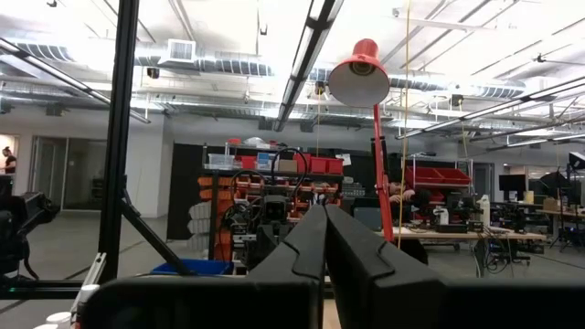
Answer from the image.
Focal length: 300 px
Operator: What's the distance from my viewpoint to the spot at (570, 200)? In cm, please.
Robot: 427.0 cm
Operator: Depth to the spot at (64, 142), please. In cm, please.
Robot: 488.3 cm
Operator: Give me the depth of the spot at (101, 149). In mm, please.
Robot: 4905 mm
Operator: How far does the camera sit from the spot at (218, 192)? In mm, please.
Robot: 2562 mm
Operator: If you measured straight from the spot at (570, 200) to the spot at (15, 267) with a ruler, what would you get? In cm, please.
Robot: 588.9 cm
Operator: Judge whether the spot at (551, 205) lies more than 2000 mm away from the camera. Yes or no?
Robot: Yes
